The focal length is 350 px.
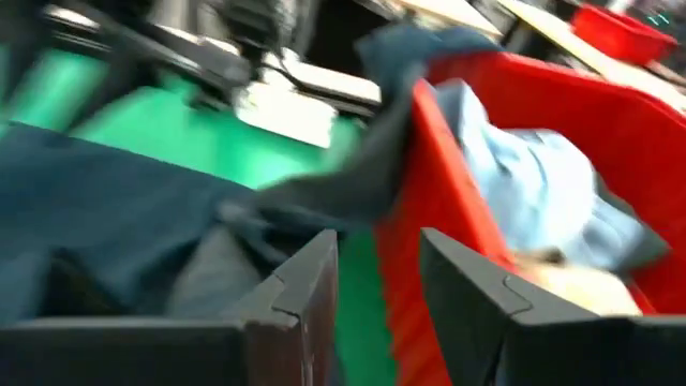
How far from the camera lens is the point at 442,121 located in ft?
1.010

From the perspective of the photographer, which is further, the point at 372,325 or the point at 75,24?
the point at 75,24

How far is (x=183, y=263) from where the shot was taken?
346 millimetres

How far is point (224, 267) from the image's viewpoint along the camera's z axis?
334mm

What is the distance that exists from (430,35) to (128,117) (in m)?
0.429

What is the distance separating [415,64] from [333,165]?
0.228 metres

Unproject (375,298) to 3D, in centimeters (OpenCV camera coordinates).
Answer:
(3.8, 12.2, 40.2)

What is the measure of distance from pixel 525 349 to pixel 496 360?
11mm

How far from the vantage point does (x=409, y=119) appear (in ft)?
1.105

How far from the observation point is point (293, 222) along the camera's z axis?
0.325 meters

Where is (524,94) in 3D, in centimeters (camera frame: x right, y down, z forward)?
(23.8, -12.9, 45.2)

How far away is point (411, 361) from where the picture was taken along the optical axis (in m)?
0.321

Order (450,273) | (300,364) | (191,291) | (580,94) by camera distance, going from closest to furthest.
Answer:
1. (300,364)
2. (450,273)
3. (191,291)
4. (580,94)

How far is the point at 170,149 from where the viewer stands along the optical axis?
0.479 m

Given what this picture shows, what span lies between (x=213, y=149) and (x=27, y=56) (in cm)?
30.0

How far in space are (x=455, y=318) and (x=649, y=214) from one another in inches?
19.47

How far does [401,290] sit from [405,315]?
0.027m

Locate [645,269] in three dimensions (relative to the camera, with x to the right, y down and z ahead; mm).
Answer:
(369, 93, 418)

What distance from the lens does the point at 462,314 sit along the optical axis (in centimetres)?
7.6

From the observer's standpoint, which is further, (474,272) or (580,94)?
(580,94)

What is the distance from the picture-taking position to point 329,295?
8.6 centimetres

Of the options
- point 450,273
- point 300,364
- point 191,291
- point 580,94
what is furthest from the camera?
point 580,94

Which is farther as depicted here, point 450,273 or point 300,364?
point 450,273
